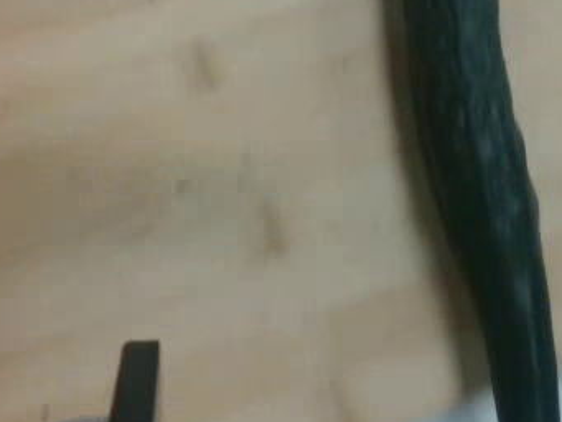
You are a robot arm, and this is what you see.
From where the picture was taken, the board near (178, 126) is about 39 cm away.
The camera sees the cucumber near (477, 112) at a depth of 37 cm.
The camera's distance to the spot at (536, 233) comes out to 36 cm.
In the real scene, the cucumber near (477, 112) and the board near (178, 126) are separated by 11 cm, point to point.
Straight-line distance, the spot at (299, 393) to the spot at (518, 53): 16 cm.
